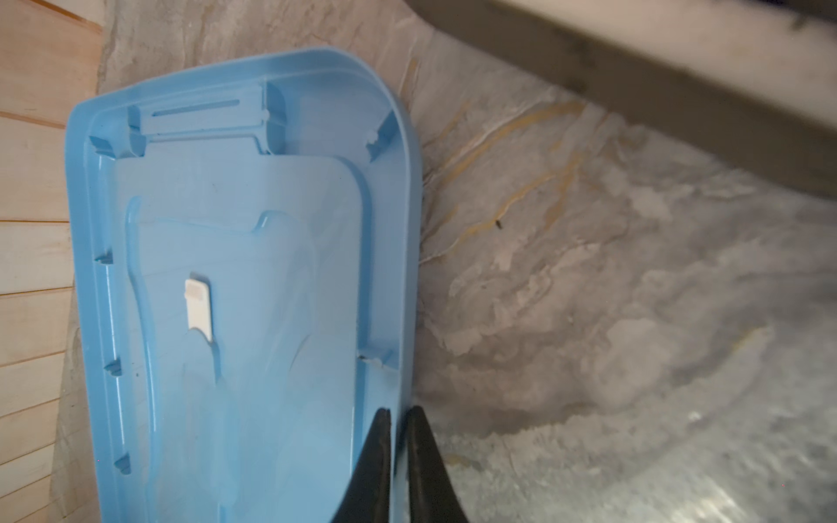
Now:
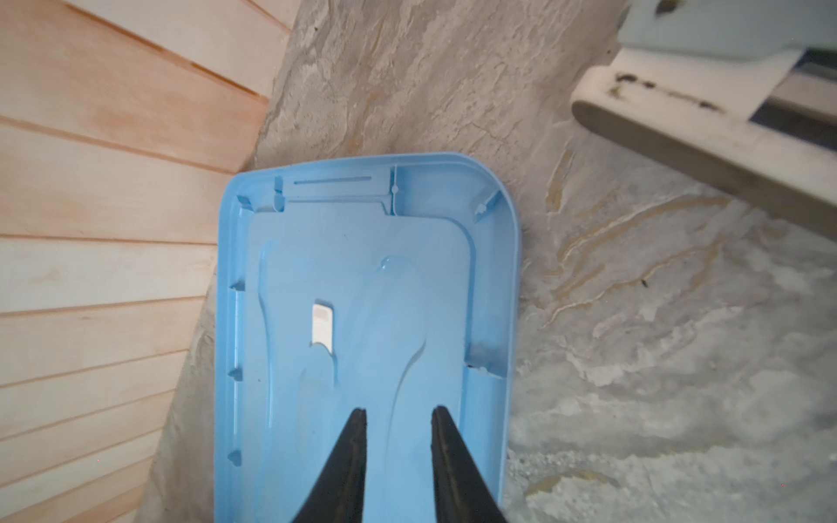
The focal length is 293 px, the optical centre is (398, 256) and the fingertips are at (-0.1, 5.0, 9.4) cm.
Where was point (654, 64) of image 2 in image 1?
out of view
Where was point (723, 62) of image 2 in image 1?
out of view
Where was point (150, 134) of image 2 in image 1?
out of view
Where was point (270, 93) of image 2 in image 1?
[102, 19]
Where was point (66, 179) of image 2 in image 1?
out of view
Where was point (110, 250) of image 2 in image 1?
out of view
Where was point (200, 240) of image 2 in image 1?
[42, 217]
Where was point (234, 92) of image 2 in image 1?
[42, 13]
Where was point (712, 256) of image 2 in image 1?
[567, 181]
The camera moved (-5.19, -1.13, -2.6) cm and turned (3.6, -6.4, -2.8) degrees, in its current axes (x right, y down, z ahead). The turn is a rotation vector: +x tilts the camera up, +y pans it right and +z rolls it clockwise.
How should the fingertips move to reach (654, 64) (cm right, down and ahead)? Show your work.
Same point in image 1: out of view, so can't triangulate
Depth ~ 8.3 cm
Right of the camera ~ 7.3 cm
Down from the camera ~ -5.1 cm
From the fingertips = (right, down, depth) - fingertips = (7.3, -5.1, 8.3) - (-0.1, 5.0, 9.4) = (7.4, -10.1, -1.1) cm
Between the fingers? no
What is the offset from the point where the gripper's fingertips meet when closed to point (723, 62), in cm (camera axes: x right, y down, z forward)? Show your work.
Same point in image 1: out of view, so can't triangulate
Depth ~ 7.7 cm
Right of the camera ~ 8.6 cm
Down from the camera ~ -4.8 cm
From the fingertips = (right, down, depth) - fingertips = (8.6, -4.8, 7.7) - (-0.1, 5.0, 9.4) = (8.7, -9.8, -1.7) cm
Between the fingers? no
